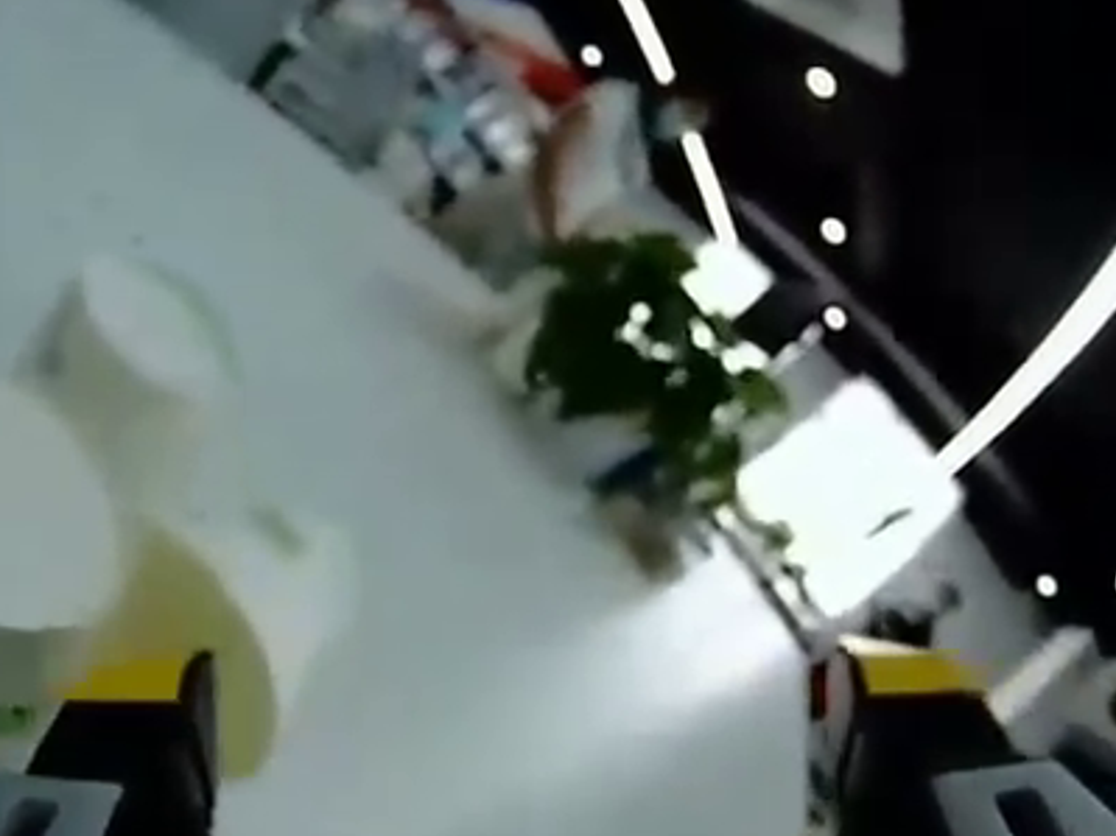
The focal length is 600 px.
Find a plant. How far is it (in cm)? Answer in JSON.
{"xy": [627, 345], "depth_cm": 65.8}
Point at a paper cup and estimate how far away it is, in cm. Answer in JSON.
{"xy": [37, 552], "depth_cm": 7.3}
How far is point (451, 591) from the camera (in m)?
0.332
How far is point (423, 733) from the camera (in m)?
0.225
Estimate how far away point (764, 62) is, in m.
3.105
